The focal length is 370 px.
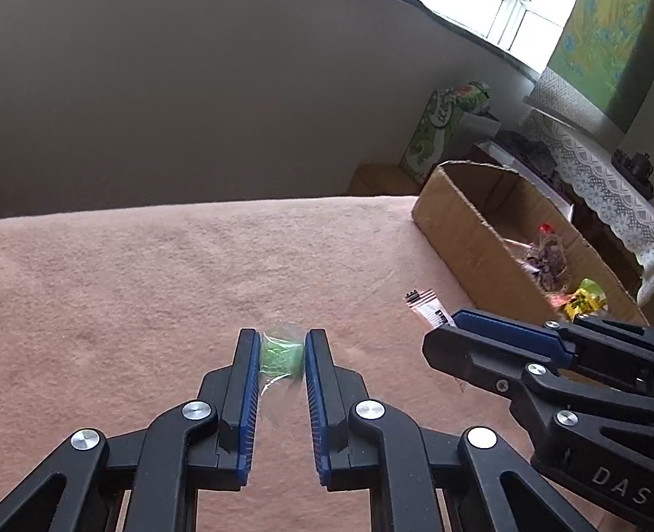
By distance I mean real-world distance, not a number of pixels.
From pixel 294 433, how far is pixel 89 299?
138 mm

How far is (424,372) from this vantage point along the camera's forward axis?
0.231 metres

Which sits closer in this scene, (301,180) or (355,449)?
(355,449)

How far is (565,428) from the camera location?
0.077m

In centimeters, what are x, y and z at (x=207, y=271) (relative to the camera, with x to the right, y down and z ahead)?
(-7.7, 0.4, 22.6)

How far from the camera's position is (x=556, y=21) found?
4.607 ft

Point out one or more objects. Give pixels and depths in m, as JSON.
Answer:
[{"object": "small green candy", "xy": [283, 356], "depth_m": 0.124}, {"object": "green carton", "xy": [439, 129], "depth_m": 0.868}, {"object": "box", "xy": [461, 231], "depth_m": 0.289}, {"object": "pink blanket", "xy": [51, 315], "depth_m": 0.163}]

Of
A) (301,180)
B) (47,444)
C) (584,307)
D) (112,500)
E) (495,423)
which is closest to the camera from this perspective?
(112,500)

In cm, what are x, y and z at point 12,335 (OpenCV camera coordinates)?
(-17.0, 4.2, 14.3)

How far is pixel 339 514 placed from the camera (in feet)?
0.499

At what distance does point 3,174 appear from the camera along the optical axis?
1.553ft

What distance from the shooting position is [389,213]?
342mm

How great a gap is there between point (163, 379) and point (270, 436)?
0.062 m

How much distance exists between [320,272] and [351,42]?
0.599 meters

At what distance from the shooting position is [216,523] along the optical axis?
0.428 feet

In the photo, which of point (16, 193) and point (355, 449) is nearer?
point (355, 449)

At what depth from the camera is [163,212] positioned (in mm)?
247

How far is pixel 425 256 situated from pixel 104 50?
567mm
